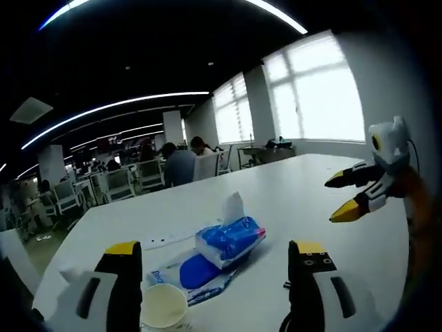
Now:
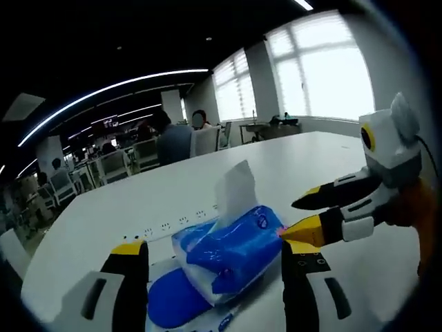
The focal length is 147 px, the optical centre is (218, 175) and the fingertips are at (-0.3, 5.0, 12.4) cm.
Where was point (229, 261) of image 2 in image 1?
[229, 241]
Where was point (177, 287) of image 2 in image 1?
[198, 264]
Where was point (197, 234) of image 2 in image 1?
[213, 229]
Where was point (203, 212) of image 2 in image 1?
[209, 223]
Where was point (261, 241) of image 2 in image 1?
[245, 233]
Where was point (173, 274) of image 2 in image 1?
[195, 257]
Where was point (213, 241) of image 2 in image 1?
[221, 232]
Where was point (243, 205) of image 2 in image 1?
[235, 216]
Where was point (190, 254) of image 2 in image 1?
[209, 239]
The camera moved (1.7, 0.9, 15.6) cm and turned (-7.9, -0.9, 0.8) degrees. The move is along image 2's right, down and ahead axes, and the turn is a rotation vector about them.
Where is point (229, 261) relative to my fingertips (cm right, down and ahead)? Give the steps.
In image 1: (229, 241)
Lens distortion: noticeable, but triangulation still works here
Corrected for the turn = (229, 241) rotated by (7.9, 0.9, -0.8) degrees = (231, 218)
Disparity in y = 218 - 261 = -43 px
Pixels from centre = 218 - 175 = 43 px
Depth = (focal length * move down - pixels from centre * move ahead) / disparity = (147 * 0.9 - 43 * 15.6) / (-43) = (132.3 - 670.8) / (-43) = -538.5 / (-43) = 12.5 cm
Right of the camera: about 1.0 cm
Down from the camera: about 8.3 cm
From the fingertips = (right, down, depth) - fingertips = (1.0, 8.3, 12.5) - (-0.3, 5.0, 12.4) = (1.3, 3.3, 0.1) cm
Between the fingers? no
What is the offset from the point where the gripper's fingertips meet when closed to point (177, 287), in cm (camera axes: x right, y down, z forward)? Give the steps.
In image 1: (198, 264)
Lens distortion: too large to triangulate
Depth by eye: about 14.5 cm
Right of the camera: about -5.3 cm
Down from the camera: about 14.5 cm
From the fingertips = (right, down, depth) - fingertips = (-5.3, 14.5, 14.5) - (-0.3, 5.0, 12.4) = (-5.0, 9.5, 2.1) cm
Between the fingers? no
